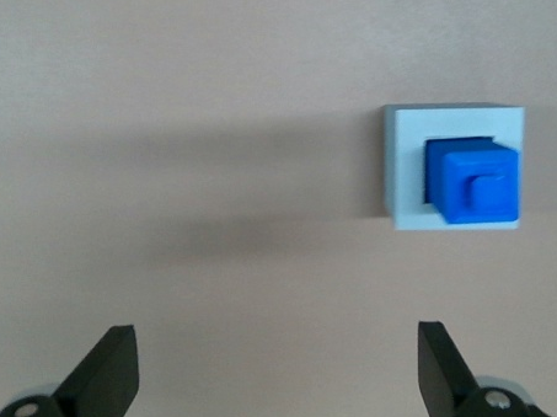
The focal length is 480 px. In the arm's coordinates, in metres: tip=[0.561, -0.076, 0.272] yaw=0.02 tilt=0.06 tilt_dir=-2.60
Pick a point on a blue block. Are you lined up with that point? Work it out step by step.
Blue block: pixel (471, 171)
Spot straight below the gripper: (318, 166)
Offset right in the image ≈ 0.100 m
Offset up in the image ≈ 0.020 m
Image right, in the arm's axes = (cos(yaw), sin(yaw)) = (cos(0.02), sin(0.02)) = (1.000, 0.020)
Image up, in the arm's axes = (-sin(yaw), cos(yaw)) = (-0.020, 1.000)
Move = offset right * image right + offset up * image up = 0.100 * (1.000, 0.020) + 0.020 * (-0.020, 1.000) = (0.100, 0.022) m
Goal = tip + move = (0.561, -0.076) + (0.100, 0.022) = (0.661, -0.054) m
Distance to move = sqrt(0.100^2 + 0.022^2) = 0.102 m
Lined up (within 0.02 m)? 0.102 >= 0.02, so no
